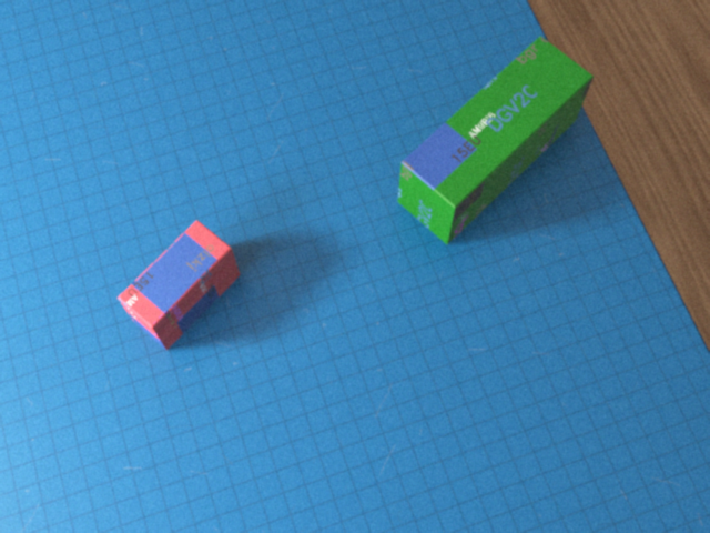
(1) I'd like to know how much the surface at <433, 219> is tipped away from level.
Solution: 90 degrees
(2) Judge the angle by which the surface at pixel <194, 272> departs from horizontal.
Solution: 1 degree
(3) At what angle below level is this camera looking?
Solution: 68 degrees
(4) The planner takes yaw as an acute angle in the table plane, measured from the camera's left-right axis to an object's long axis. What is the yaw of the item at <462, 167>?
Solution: 45 degrees
